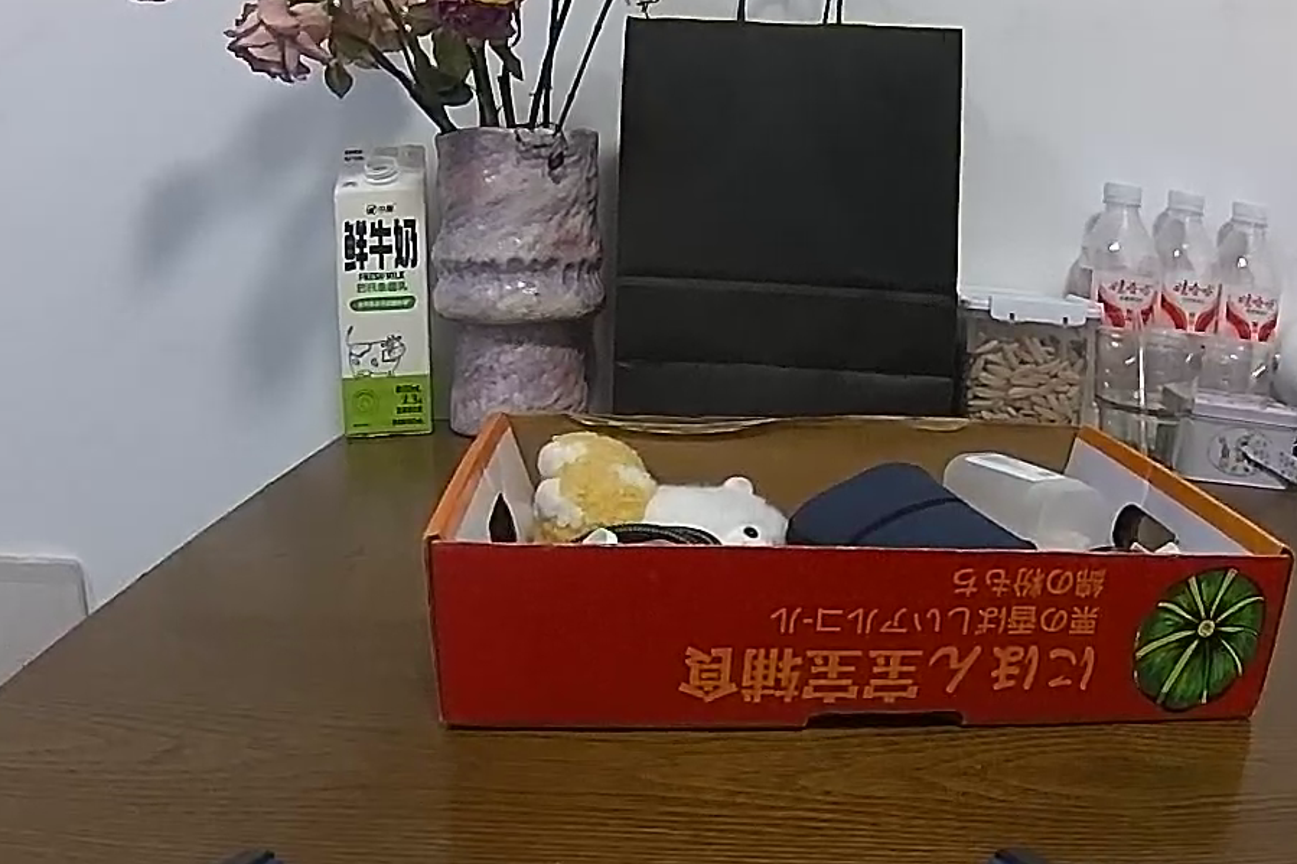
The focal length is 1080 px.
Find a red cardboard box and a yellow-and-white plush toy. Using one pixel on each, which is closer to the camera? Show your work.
Red cardboard box: at (544, 632), depth ≈ 37.4 cm
Yellow-and-white plush toy: at (592, 476), depth ≈ 49.9 cm
Comparison: 37.4 < 49.9
Closer: red cardboard box
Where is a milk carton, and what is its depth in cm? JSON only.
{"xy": [384, 182], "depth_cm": 79.2}
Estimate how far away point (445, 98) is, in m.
0.74
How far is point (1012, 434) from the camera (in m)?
0.58
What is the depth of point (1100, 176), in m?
0.82
